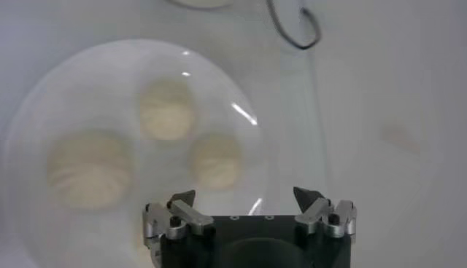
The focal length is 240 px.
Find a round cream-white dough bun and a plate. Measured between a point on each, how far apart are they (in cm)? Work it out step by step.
Round cream-white dough bun: at (90, 164), depth ≈ 26.5 cm
Plate: at (83, 97), depth ≈ 26.5 cm
Gap in the image plane ≈ 7.4 cm
Depth gap = 26.5 - 26.5 = 0.0 cm
Total distance = √(gap in the image plane² + depth gap²) = √(7.4² + 0.0²) = 7.4 cm
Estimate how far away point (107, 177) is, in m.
0.27
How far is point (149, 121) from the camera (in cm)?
31.1
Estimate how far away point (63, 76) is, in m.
0.25
